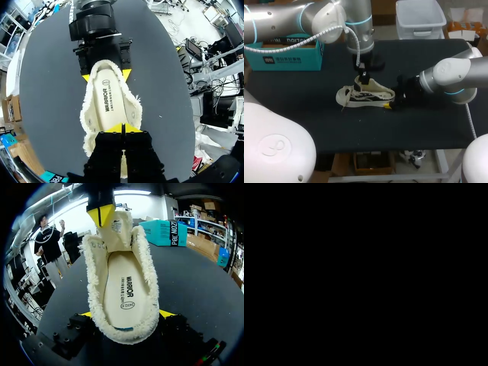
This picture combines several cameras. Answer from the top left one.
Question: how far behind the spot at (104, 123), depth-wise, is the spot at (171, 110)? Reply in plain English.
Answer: Something like 1.2 inches.

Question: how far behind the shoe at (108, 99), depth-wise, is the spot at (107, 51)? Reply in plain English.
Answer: Something like 1.5 inches.

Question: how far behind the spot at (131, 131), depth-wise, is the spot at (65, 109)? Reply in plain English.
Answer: Something like 5.0 inches.

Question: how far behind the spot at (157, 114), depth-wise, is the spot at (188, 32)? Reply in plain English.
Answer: Something like 35.2 inches.

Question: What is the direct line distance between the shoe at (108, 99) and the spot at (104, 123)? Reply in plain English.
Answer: approx 2.2 inches

